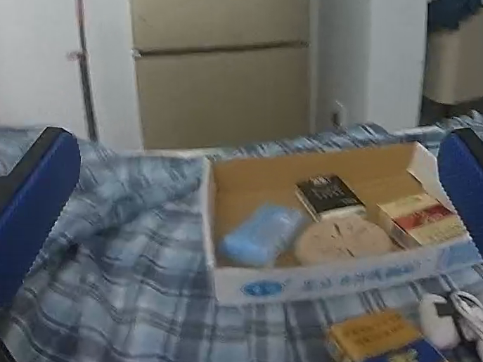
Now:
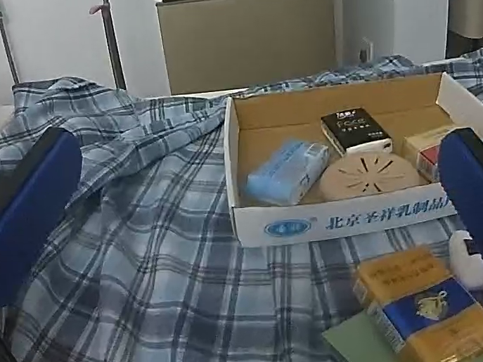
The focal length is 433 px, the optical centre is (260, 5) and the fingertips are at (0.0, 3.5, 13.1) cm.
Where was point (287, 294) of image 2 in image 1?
[262, 350]
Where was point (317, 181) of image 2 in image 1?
[292, 245]
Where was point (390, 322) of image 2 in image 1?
out of view
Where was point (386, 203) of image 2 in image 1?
[359, 267]
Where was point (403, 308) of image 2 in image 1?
out of view
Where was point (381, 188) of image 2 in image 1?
[354, 253]
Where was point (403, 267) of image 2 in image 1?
[375, 327]
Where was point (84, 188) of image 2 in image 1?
[62, 239]
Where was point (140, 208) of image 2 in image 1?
[118, 262]
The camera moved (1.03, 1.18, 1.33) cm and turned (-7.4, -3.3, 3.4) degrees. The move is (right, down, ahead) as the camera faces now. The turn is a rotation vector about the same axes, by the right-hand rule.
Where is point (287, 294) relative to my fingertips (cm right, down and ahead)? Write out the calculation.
Match in image 1: (262, 350)
Lens distortion: too large to triangulate
Depth by eye: about 22.4 cm
Right of the camera: about 1.7 cm
Down from the camera: about 17.9 cm
Offset = (right, down, depth) - fingertips = (1.7, 17.9, 22.4) - (0.0, 3.5, 13.1) = (1.7, 14.4, 9.3) cm
Is that point where the fingertips would close? no
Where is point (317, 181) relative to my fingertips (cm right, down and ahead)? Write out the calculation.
Match in image 1: (292, 245)
Lens distortion: too large to triangulate
Depth by eye: about 35.0 cm
Right of the camera: about 4.9 cm
Down from the camera: about 15.3 cm
Offset = (right, down, depth) - fingertips = (4.9, 15.3, 35.0) - (0.0, 3.5, 13.1) = (4.9, 11.8, 21.9) cm
Is that point where the fingertips would close? no
